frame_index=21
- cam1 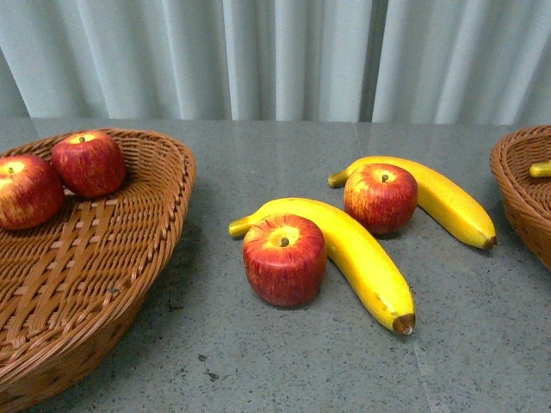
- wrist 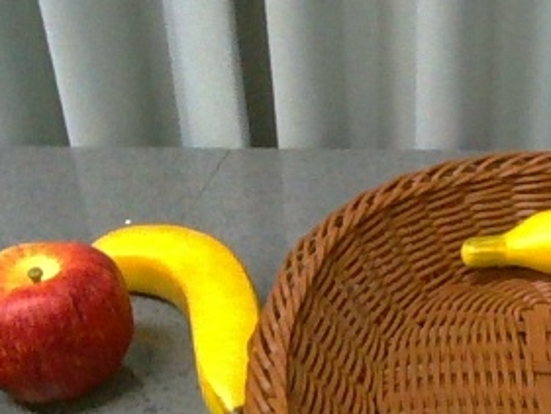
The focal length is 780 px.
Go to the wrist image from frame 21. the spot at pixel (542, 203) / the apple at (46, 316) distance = 258 millimetres
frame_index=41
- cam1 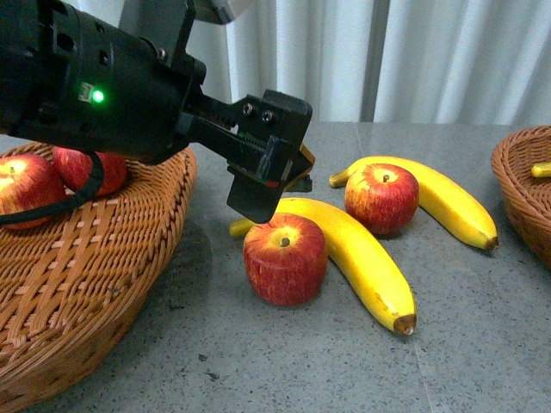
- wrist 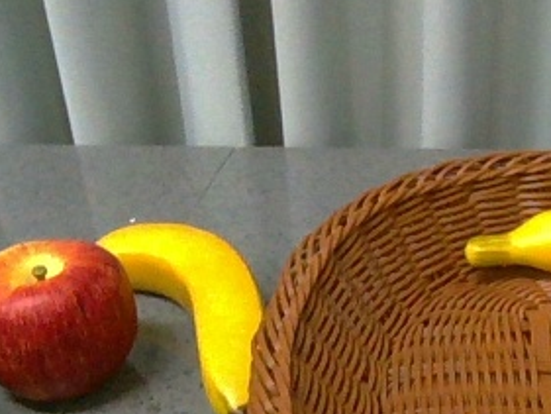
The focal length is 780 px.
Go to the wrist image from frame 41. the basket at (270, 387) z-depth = 264 millimetres
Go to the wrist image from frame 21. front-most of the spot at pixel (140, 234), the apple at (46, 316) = the apple at (46, 316)
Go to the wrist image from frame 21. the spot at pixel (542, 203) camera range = 418 millimetres
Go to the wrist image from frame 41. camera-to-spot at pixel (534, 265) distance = 396 millimetres
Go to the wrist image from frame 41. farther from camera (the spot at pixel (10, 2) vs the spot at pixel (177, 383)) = the spot at pixel (10, 2)
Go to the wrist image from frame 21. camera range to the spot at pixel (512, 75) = 645 millimetres
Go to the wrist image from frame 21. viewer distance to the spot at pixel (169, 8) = 649 millimetres
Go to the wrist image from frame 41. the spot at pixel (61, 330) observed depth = 347 millimetres
